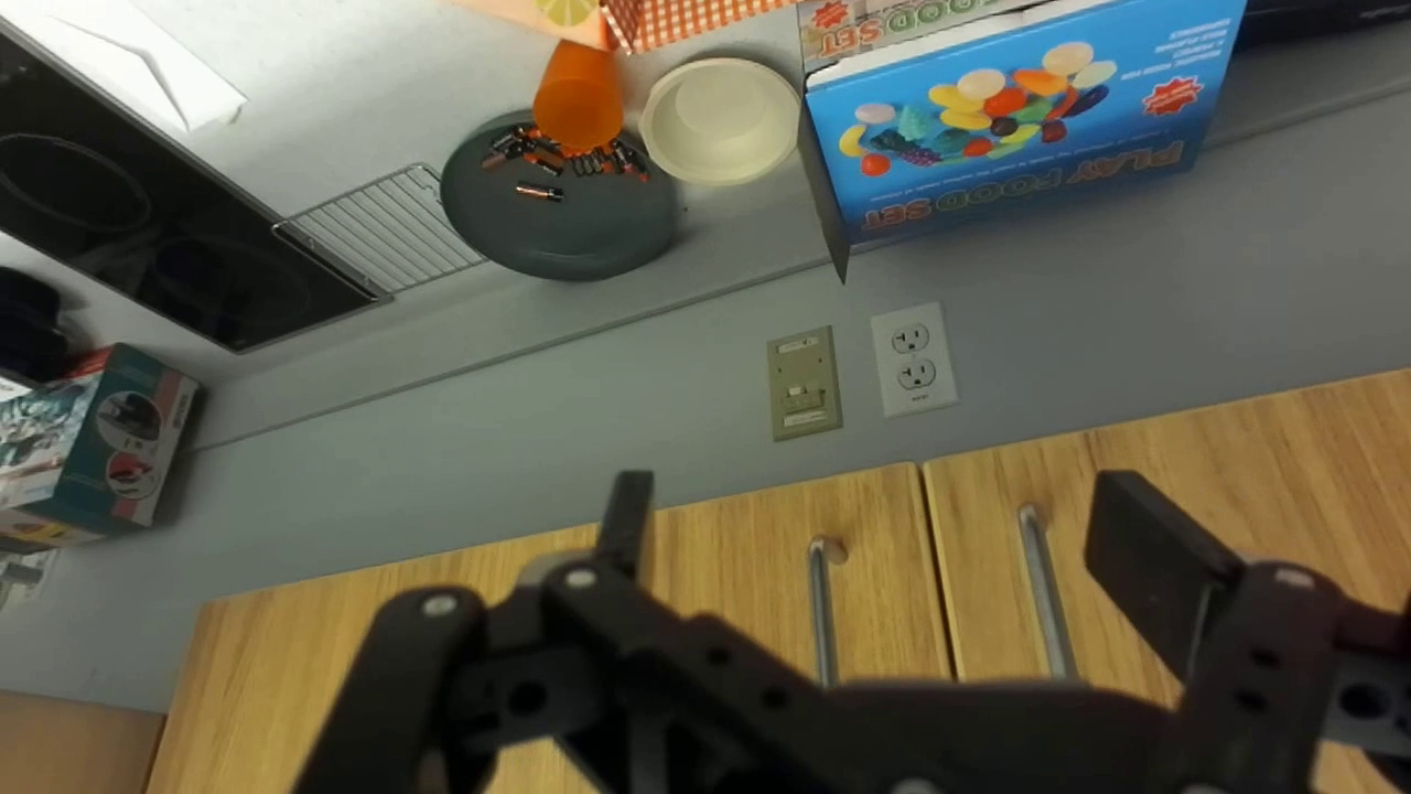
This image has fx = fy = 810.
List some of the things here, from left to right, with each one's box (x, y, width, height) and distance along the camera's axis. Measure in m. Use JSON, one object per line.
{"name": "black electric cooktop", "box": [0, 26, 379, 326], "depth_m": 0.874}
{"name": "blue play food box", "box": [0, 344, 200, 203], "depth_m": 1.076}
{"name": "wooden cabinet", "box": [149, 464, 801, 330], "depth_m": 0.454}
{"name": "dark gray plate", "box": [441, 111, 237, 170], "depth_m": 0.925}
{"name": "orange plastic cup", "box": [532, 41, 92, 109], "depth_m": 0.703}
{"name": "beige light switch", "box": [767, 326, 75, 115], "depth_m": 0.810}
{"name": "blue play food box", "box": [806, 0, 439, 246], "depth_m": 0.578}
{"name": "white electrical outlet", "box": [871, 303, 88, 114], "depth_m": 0.765}
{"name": "wooden cabinet", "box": [924, 372, 487, 422], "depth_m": 0.277}

